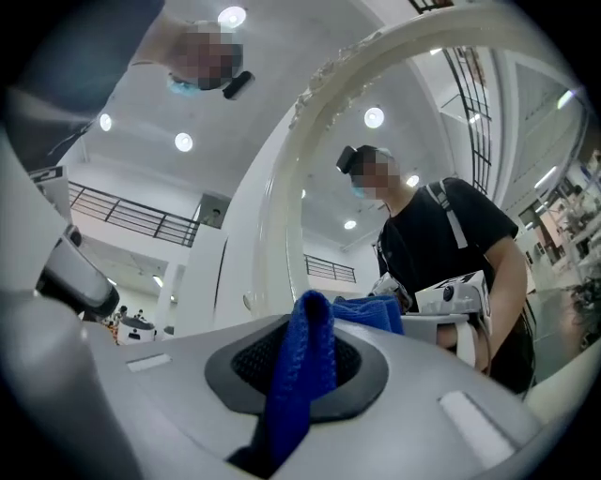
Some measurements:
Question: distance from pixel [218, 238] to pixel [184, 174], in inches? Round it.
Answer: about 173 inches

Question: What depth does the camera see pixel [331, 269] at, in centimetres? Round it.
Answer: about 565 centimetres

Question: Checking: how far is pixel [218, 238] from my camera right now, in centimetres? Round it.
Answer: about 108 centimetres

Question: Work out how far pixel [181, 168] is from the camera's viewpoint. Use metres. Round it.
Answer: about 3.33 metres

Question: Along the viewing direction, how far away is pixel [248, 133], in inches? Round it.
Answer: about 119 inches

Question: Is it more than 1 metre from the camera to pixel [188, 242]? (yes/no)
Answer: yes

